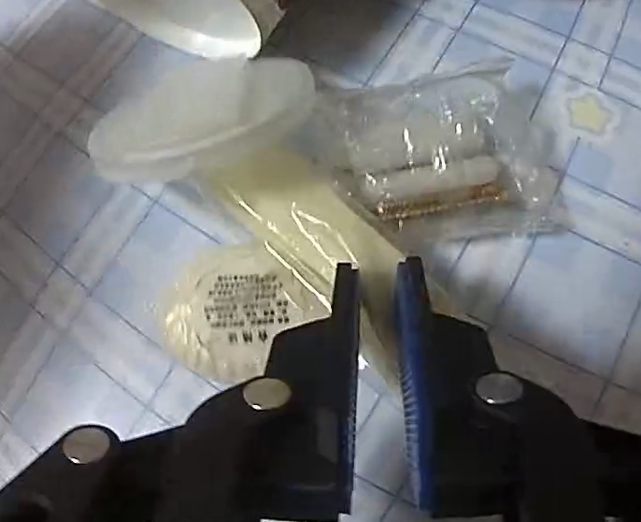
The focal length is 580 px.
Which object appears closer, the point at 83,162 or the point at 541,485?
the point at 541,485

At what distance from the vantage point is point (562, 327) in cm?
14.2

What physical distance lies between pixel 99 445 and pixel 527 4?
0.19 metres

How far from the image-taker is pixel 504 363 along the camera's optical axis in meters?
0.14

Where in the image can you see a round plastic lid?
(197, 126)

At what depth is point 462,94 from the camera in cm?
15.2

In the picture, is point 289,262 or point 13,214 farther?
point 13,214

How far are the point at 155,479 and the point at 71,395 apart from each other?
0.09m

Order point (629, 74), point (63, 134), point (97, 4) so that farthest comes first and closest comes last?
point (97, 4), point (63, 134), point (629, 74)

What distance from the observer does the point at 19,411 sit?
15.6 cm

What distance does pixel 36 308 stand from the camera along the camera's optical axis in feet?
0.55

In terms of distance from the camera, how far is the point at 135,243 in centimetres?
16.8

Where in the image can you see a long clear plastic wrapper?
[281, 224]

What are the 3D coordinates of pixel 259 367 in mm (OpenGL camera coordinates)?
(-15, -27, -142)

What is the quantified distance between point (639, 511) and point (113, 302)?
0.471 feet

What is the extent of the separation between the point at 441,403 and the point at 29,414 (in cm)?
13.1

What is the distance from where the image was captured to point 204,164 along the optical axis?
5.64 inches

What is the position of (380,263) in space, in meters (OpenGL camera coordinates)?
(0.014, -0.001, -0.137)

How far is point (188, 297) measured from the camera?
0.15 meters
